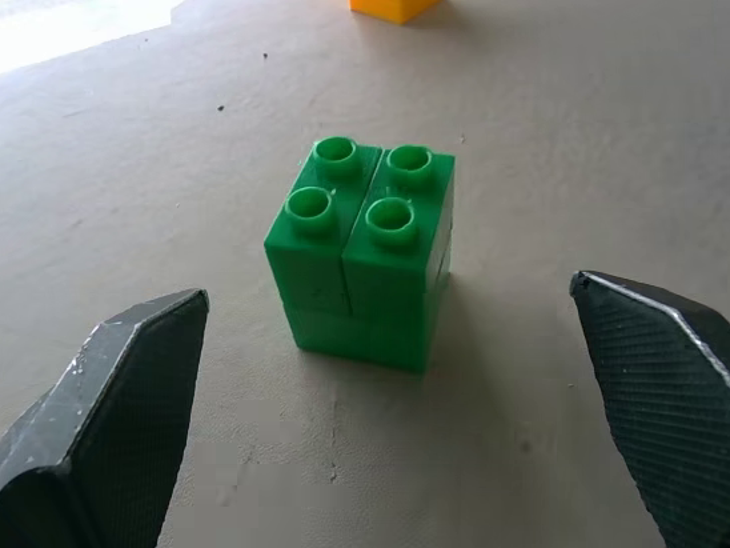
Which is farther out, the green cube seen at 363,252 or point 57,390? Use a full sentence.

Between the green cube seen at 363,252 and point 57,390, the more distant from the lens is the green cube seen at 363,252.

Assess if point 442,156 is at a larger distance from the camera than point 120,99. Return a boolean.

False

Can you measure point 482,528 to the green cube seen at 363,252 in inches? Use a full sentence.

Going straight from point 482,528 to the green cube seen at 363,252 covers 2 inches.

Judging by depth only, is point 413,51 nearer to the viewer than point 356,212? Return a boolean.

False

